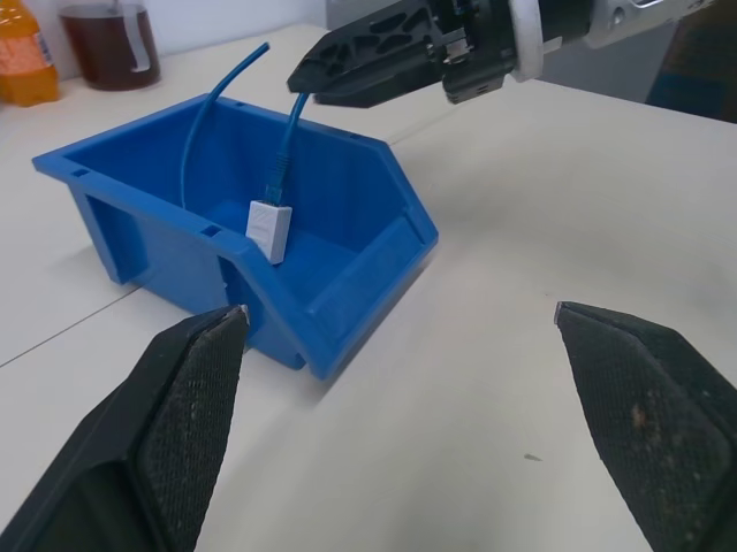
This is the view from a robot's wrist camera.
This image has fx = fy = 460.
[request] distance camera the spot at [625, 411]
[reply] about 76 mm
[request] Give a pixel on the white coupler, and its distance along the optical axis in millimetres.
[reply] [268, 228], 275 mm
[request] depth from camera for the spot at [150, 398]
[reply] about 64 mm
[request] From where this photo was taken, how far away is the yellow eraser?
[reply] not in frame
